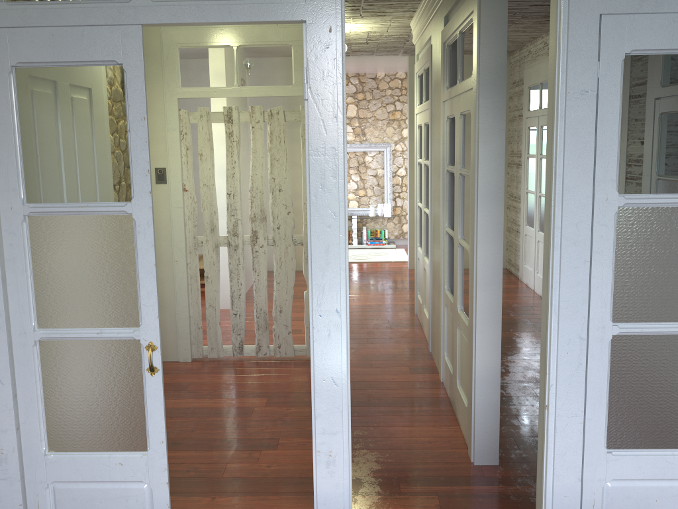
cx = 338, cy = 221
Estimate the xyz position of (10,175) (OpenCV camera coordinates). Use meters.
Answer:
(-1.08, -0.15, 1.93)

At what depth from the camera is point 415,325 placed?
19.2ft

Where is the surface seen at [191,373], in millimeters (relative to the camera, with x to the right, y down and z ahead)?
(-1178, 1213, 4688)

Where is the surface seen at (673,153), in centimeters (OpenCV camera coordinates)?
(108, -22, 189)

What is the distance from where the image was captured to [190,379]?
457 cm

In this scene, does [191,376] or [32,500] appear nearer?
[32,500]

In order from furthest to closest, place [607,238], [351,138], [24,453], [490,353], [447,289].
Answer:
1. [351,138]
2. [447,289]
3. [490,353]
4. [24,453]
5. [607,238]

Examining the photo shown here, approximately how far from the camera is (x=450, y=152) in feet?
13.5

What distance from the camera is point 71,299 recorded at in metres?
2.00

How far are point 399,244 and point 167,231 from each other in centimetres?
618

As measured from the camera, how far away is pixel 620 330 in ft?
6.40

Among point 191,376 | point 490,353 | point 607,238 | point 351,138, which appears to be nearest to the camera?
point 607,238

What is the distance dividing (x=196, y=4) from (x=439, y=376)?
3466 mm

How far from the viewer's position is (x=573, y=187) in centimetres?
188

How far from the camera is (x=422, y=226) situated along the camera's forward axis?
5616 mm

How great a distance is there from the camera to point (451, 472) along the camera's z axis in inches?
127

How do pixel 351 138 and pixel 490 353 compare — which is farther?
pixel 351 138

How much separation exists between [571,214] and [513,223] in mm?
6277

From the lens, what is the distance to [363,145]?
33.4 feet

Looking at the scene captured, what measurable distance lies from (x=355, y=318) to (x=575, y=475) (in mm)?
4138

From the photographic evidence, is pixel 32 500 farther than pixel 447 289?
No

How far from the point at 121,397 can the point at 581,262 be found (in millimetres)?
1626

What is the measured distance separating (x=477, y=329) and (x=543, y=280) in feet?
3.95
